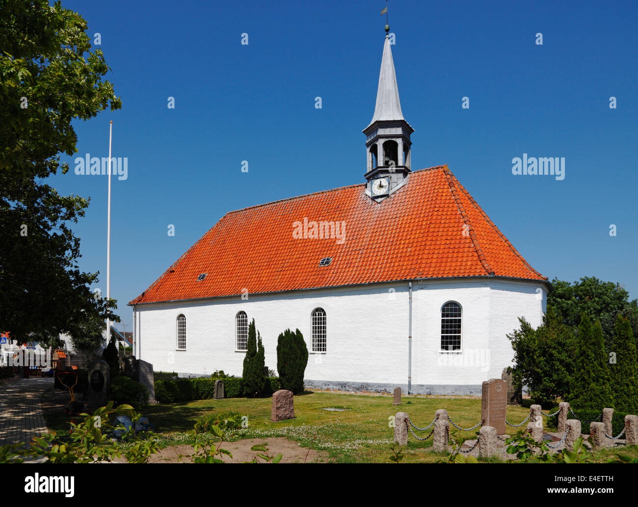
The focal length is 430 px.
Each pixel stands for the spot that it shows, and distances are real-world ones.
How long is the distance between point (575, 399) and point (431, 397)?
689 cm

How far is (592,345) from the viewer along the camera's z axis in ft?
43.4

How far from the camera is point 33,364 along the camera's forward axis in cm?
4003

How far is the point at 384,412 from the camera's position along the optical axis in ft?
51.2

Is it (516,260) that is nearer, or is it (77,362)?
(516,260)

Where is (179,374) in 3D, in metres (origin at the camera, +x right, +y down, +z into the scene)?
(-9.29, 8.07, 28.72)

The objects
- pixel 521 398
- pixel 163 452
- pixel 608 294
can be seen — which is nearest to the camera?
pixel 163 452

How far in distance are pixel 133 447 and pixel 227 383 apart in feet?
58.5

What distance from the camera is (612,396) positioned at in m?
12.8

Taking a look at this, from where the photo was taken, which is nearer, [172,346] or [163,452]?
[163,452]

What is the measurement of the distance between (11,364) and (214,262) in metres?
24.3

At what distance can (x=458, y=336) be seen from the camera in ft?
64.8

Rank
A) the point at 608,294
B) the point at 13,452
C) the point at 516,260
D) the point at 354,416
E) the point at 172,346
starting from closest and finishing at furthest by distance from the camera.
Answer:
1. the point at 13,452
2. the point at 354,416
3. the point at 516,260
4. the point at 172,346
5. the point at 608,294

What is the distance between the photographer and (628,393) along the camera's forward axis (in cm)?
1277

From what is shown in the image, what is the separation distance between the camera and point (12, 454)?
10.2 feet

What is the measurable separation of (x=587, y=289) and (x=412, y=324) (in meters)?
27.9

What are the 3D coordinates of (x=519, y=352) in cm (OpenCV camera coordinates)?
(791, 389, 1703)

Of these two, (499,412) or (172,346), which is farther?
(172,346)

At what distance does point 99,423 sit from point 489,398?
9286 millimetres

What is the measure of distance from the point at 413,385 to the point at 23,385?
23038 mm

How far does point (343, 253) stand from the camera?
24.0 m

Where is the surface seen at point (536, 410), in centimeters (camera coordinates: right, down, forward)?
(627, 451, 1244)

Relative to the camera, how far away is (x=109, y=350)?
2117cm
